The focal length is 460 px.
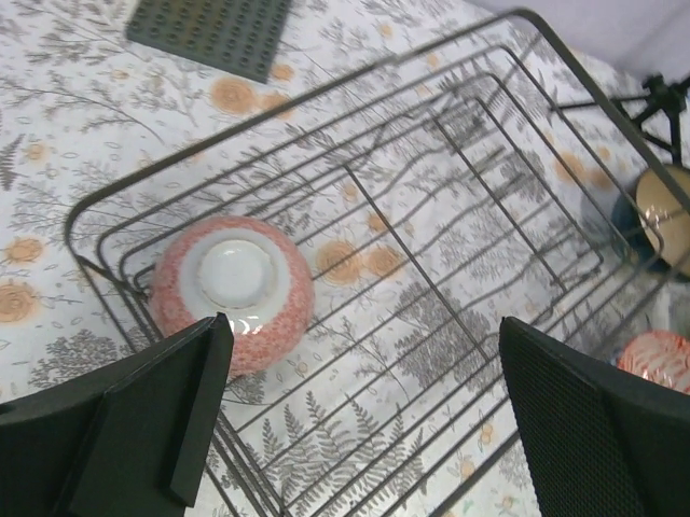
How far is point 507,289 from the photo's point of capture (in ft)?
1.41

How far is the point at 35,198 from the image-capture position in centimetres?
36.0

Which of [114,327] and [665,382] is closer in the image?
[114,327]

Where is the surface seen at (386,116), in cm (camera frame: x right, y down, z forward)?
(4.2, -14.1, 46.2)

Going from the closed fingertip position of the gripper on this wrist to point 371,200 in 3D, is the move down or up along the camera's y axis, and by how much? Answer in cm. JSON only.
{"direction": "up", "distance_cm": 7.3}

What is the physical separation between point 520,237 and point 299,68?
273 mm

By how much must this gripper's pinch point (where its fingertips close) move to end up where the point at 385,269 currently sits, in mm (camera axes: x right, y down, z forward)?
(30, -10, 258)

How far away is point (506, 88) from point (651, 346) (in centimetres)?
29.3

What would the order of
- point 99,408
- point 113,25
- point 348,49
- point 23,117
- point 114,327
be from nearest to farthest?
point 99,408 → point 114,327 → point 23,117 → point 113,25 → point 348,49

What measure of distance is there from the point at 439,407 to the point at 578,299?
184mm

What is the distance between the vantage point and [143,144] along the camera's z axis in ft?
1.29

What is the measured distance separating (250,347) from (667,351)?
0.36 meters

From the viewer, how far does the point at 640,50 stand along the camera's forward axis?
21.57 inches

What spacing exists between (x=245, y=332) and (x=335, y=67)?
29.8 centimetres

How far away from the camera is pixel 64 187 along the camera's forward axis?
36.8 centimetres

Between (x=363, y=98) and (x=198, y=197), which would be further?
(x=363, y=98)

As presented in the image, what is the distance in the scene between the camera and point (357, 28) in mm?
490

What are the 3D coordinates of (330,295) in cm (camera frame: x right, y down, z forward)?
(-1.1, 3.1, 38.8)

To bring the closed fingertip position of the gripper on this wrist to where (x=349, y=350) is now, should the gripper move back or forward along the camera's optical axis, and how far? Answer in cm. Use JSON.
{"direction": "forward", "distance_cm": 22.7}

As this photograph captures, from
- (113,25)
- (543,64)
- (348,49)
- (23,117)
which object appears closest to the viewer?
(23,117)

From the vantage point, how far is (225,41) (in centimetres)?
43.4

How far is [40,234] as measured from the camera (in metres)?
0.35

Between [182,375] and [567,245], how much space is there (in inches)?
17.40

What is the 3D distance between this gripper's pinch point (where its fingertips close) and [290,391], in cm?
22.1

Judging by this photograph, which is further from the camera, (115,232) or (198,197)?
(198,197)

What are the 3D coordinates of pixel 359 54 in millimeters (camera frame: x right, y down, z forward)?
(16, -211, 479)

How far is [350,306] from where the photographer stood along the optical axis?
0.39m
